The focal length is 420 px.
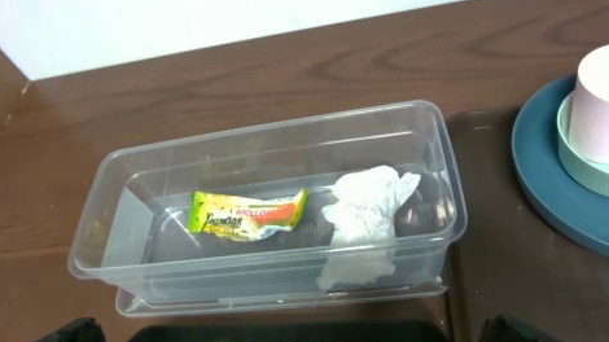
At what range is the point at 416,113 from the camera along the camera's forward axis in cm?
35.8

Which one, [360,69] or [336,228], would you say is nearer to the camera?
[336,228]

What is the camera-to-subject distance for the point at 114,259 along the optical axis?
38.3 cm

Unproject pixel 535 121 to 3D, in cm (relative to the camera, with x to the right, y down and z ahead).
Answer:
(21.8, -4.7, 40.5)

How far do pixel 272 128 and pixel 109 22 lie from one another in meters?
0.414

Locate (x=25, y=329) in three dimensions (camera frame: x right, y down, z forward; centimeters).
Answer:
(-29.6, 16.8, 42.5)

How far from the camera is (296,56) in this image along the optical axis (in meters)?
0.600

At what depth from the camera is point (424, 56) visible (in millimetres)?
544

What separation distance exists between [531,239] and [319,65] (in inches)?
13.39

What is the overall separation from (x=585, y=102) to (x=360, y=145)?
18.4 cm

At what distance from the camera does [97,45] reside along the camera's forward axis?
0.669 meters

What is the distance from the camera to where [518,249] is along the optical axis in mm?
367

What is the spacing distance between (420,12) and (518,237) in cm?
35.8

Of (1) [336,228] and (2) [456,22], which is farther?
(2) [456,22]

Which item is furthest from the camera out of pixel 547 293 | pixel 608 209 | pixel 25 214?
pixel 25 214

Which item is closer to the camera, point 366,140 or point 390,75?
point 366,140

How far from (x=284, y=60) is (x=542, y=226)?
1.273 ft

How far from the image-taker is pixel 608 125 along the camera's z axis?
1.126 ft

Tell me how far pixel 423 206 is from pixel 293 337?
0.169 m

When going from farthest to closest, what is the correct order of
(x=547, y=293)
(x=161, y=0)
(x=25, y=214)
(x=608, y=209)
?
1. (x=161, y=0)
2. (x=25, y=214)
3. (x=608, y=209)
4. (x=547, y=293)

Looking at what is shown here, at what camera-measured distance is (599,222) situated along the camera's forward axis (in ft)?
1.191

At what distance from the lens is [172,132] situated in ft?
1.845

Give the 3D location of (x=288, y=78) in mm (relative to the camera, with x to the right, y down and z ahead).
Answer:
(-22, -125, 576)
